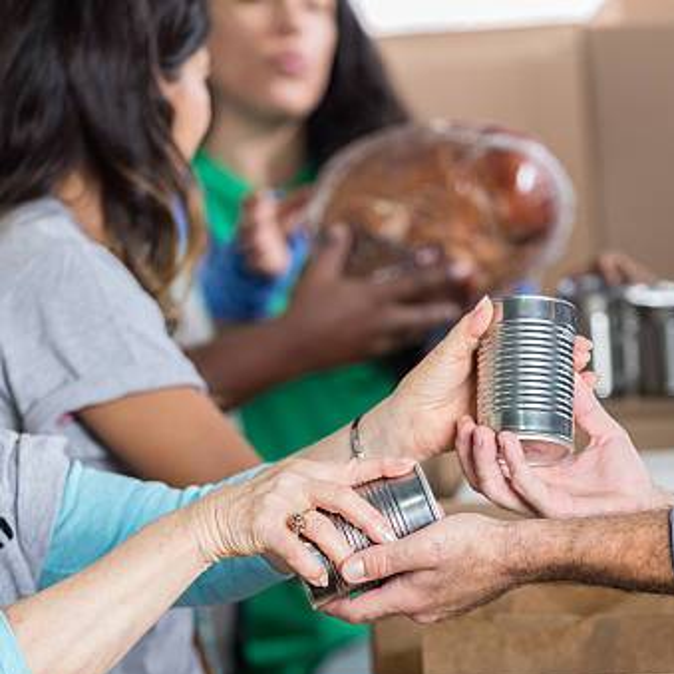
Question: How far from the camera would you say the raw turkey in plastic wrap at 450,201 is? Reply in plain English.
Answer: Relative to the camera, the raw turkey in plastic wrap at 450,201 sits at a depth of 406.6 centimetres.

